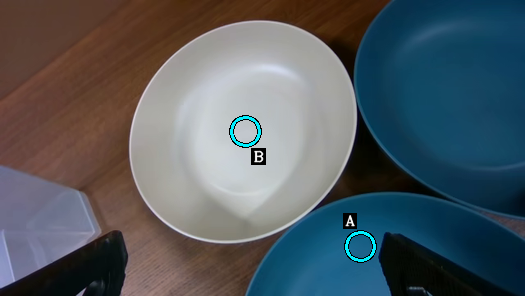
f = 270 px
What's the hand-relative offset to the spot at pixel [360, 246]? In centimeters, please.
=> right by 7.7 / down by 8.4 / forward by 8.4
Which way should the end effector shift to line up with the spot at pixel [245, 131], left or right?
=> left
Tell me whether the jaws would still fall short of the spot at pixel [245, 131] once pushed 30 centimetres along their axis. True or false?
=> false
